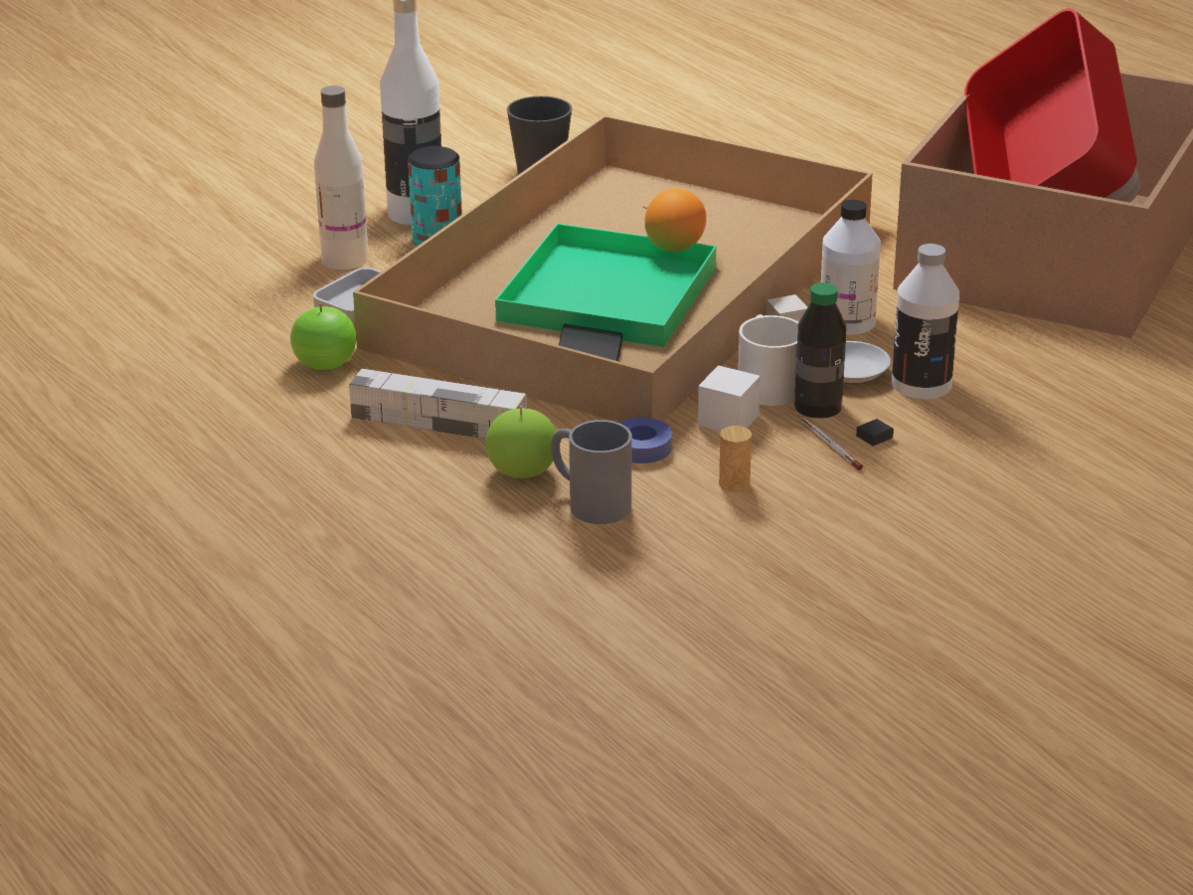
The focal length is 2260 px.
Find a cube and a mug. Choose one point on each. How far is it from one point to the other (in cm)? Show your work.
Cube: pixel (728, 399), depth ≈ 250.0 cm
Mug: pixel (597, 469), depth ≈ 233.2 cm
Gap in the image plane ≈ 16.3 cm
Depth gap = 250.0 - 233.2 = 16.8 cm
Distance = √(gap in the image plane² + depth gap²) = √(16.3² + 16.8²) = 23.4 cm
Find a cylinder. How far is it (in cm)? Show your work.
Location: (735, 458)
Edges: (734, 491), (736, 426)
Span in the image = √((736 - 734)² + (491 - 426)²) = 65 px
True span ≈ 7.1 cm
Depth = focal length · true span / span in the image = 2260 · 7.1 / 65 = 246.9 cm
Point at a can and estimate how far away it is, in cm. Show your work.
Location: (433, 190)
Edges: (433, 146), (437, 230)
Span in the image = √((437 - 433)² + (230 - 146)²) = 84 px
True span ≈ 10.7 cm
Depth = focal length · true span / span in the image = 2260 · 10.7 / 84 = 287.9 cm
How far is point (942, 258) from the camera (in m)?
2.518
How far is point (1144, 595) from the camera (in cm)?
225.0
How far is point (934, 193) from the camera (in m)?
2.728
